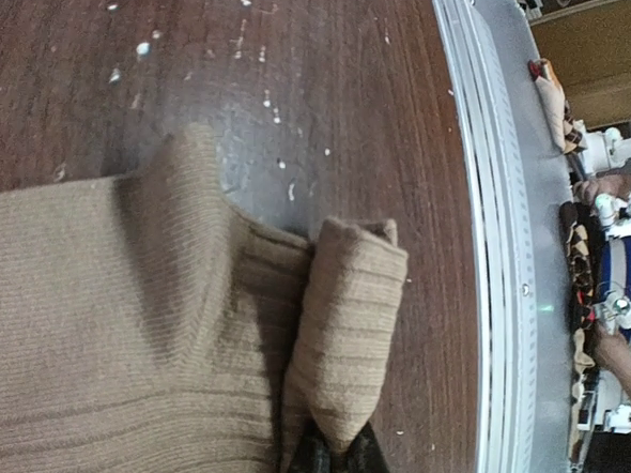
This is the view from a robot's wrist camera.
Which is nearer to us in this shot, the spot at (477, 140) or the spot at (352, 137)?
(A) the spot at (352, 137) (B) the spot at (477, 140)
A
i need the depth for the spot at (66, 155)
(A) 2.6 inches (B) 1.5 inches
A
i need the depth for the spot at (605, 52)
(A) 115.6 inches (B) 22.8 inches (C) 67.3 inches (D) 39.2 inches
C
how far is it the spot at (228, 426) to the spot at (477, 140)
(A) 13.7 inches (B) 9.1 inches
B
What's the depth of the spot at (513, 74) in this frame?
(A) 6.7 inches (B) 20.5 inches (C) 9.7 inches (D) 14.1 inches
D
Give me the range from the camera to the spot at (288, 416).
(A) 3.4 inches (B) 10.9 inches (C) 1.9 inches (D) 6.1 inches
A
What is the distance between the camera and the spot at (228, 426)?
(A) 0.9 inches (B) 2.1 inches (C) 3.1 inches (D) 1.4 inches
C
Compute the norm of the vector from the spot at (66, 155) to the spot at (288, 416).
(A) 3.3 inches (B) 1.8 inches
A
